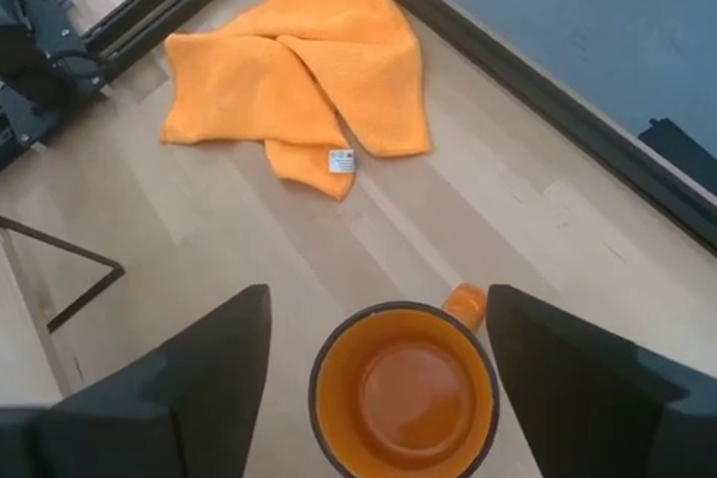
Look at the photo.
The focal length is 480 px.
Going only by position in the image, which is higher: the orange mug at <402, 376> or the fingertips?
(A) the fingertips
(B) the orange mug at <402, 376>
(A)

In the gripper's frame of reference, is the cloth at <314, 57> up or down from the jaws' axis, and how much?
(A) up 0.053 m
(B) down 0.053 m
(A)

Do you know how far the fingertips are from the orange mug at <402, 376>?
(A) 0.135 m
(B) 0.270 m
(B)

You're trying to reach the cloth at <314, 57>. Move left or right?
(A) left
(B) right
(A)

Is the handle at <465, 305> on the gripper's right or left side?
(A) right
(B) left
(A)

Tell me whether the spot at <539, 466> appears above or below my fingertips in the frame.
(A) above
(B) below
(B)

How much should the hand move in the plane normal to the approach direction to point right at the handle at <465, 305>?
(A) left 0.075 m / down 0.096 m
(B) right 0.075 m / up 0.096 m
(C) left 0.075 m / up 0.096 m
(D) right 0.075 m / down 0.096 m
(D)

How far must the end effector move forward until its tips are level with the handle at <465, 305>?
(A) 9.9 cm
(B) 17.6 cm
(B)

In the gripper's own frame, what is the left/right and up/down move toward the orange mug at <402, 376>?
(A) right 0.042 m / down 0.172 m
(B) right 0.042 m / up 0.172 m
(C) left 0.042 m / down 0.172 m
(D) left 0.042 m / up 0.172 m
(A)

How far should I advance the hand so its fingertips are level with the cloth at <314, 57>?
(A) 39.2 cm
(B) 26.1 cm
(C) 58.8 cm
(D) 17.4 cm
(A)

